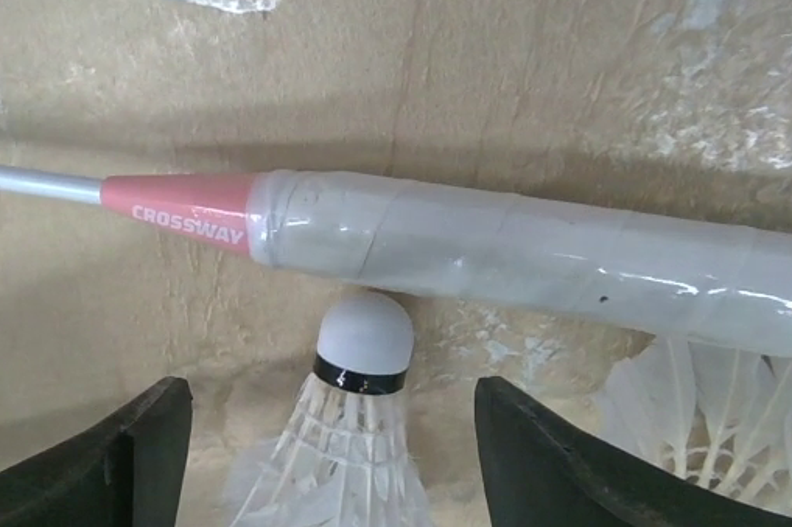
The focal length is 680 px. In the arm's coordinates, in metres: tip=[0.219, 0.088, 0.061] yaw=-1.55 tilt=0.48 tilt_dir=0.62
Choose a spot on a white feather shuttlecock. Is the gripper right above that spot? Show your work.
White feather shuttlecock: at (774, 429)
Where the gripper would land: (378, 299)
Error right in the picture: about 0.109 m
Error up in the picture: about -0.030 m
Picture right, in the arm's axes = (cos(yaw), sin(yaw)) = (cos(-1.55), sin(-1.55)) = (0.021, -1.000)
Picture up, in the arm's axes = (-sin(yaw), cos(yaw)) = (1.000, 0.021)
Move = error right * picture right + error up * picture up = 0.109 * (0.021, -1.000) + (-0.030) * (1.000, 0.021) = (-0.028, -0.110) m
Target = tip + move = (0.219, 0.088) + (-0.028, -0.110) = (0.191, -0.022) m
Distance to move = sqrt((-0.028)^2 + (-0.110)^2) = 0.114 m
Lined up (within 0.02 m)? 0.114 >= 0.02, so no
